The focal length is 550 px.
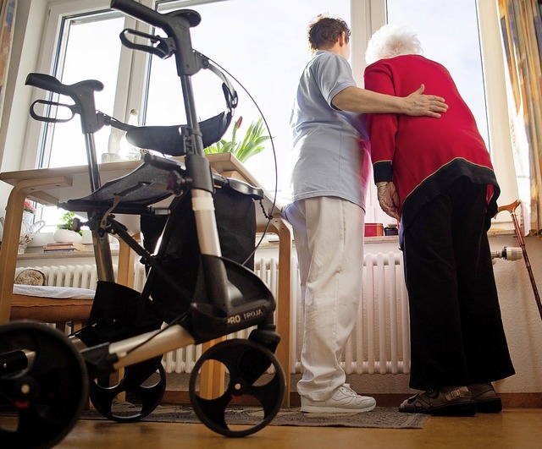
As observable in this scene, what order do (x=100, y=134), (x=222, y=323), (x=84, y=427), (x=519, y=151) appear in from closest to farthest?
(x=222, y=323) → (x=84, y=427) → (x=519, y=151) → (x=100, y=134)

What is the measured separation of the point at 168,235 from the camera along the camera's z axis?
121 centimetres

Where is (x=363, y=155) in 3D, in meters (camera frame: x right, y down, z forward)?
(0.30, -0.23, 1.79)

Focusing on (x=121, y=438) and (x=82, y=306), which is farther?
(x=82, y=306)

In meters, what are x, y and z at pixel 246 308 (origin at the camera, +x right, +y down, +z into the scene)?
(-0.05, 0.16, 1.05)

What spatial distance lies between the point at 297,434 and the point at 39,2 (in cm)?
337

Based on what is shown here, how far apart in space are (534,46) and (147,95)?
2.07 metres

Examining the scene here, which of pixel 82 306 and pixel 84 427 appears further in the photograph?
pixel 82 306

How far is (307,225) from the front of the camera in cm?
168

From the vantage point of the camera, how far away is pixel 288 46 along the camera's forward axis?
122 inches

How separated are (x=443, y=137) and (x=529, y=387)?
3.74 feet

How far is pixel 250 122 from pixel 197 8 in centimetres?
92

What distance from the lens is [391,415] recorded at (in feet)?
4.83

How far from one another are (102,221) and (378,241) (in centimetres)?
145

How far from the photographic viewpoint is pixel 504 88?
2.59m

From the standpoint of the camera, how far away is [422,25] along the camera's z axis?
2857 mm

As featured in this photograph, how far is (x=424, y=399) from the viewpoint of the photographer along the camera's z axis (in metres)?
1.53

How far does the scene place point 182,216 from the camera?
1239 millimetres

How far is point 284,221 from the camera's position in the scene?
2.09 meters

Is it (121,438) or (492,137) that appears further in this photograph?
(492,137)

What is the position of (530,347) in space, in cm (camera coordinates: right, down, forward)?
(102, 48, 214)

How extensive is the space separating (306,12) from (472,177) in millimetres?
1924

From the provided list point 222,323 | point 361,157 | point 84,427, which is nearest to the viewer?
point 222,323
